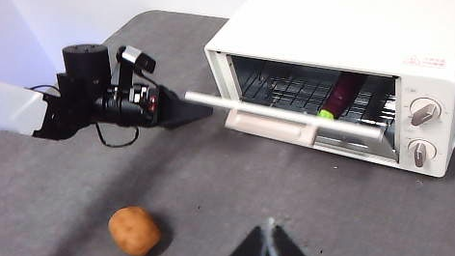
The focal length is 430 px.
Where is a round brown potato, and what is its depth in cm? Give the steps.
Position in the image: (133, 230)
Edges: (117, 212), (151, 249)
Size in the image = sqrt((151 - 117)**2 + (249 - 212)**2) = 50 px
Real size ~ 7.7 cm
Depth = focal length * real size / size in the image = 430 * 7.7 / 50 = 66.2 cm
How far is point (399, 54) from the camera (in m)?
0.549
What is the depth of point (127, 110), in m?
0.643
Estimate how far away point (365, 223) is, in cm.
62.7
